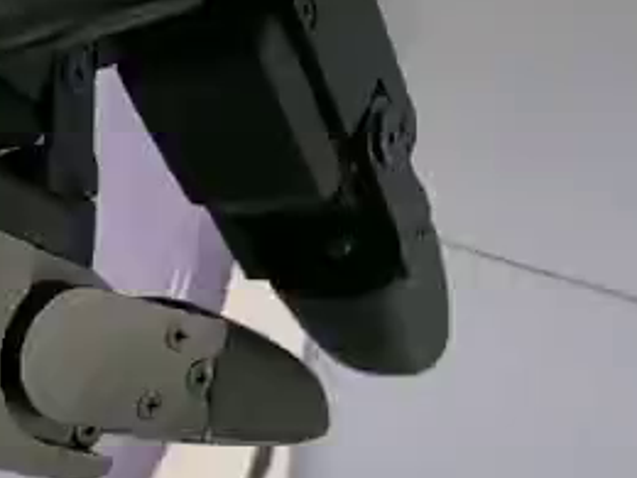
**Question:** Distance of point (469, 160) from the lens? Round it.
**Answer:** 23 in

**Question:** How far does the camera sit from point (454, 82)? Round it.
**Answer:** 22 in

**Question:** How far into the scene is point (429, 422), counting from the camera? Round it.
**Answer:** 27 in

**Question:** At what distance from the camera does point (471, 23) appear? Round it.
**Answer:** 22 in

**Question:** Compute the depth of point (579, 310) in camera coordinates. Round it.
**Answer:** 24 in

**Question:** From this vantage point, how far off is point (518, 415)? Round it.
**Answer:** 25 in

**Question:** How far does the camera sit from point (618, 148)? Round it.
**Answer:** 22 in

